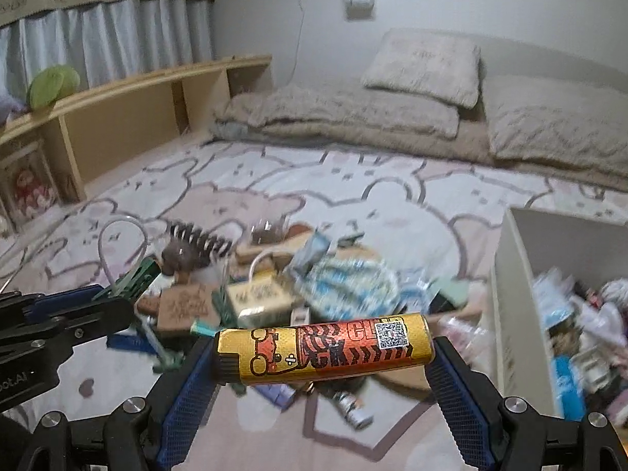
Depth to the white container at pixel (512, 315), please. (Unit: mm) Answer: It's roughly 235 mm from the lens.
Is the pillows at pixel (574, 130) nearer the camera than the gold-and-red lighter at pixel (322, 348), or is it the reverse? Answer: That's the gold-and-red lighter.
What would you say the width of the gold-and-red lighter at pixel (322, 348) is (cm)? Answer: Just about 1.9 cm.
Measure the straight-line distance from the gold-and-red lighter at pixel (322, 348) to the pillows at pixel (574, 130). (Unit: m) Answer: Looks like 0.987 m.
